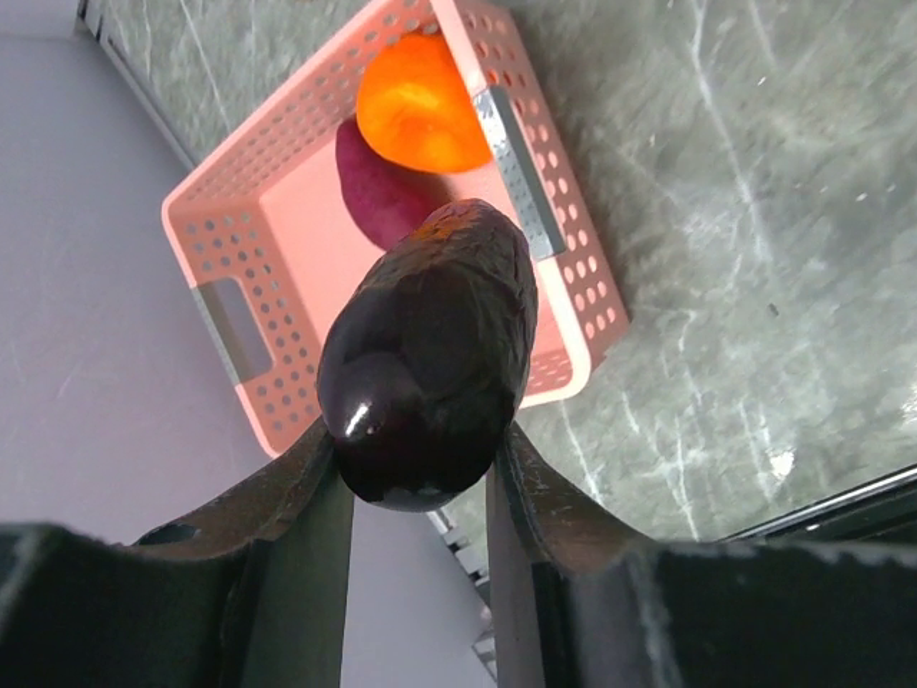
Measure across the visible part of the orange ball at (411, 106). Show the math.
Physical size ≈ 7.0 cm
Opposite edges: (388, 48), (438, 173)
Size in the image = √((438 − 388)² + (173 − 48)²) = 135 px
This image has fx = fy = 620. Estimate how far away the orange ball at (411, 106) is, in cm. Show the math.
Distance = focal length × physical size / size in the image = 620 × 7.0 / 135 = 32.1 cm
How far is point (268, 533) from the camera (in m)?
0.074
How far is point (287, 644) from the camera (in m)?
0.069
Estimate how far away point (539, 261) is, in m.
0.281
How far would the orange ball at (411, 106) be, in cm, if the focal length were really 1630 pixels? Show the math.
Distance = focal length × physical size / size in the image = 1630 × 7.0 / 135 = 84.5 cm
